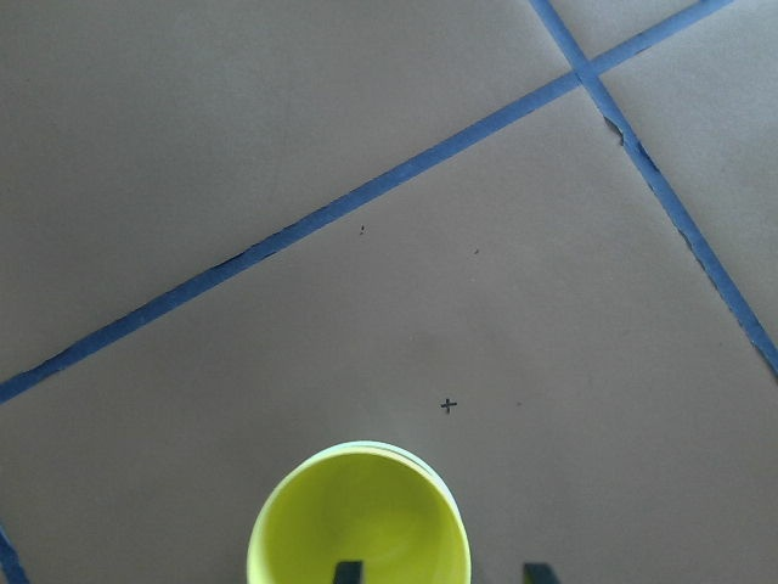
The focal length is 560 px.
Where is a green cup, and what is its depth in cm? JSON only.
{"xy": [368, 504], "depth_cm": 27.6}
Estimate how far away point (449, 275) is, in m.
0.308
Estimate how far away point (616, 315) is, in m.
0.305
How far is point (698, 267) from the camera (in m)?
0.309
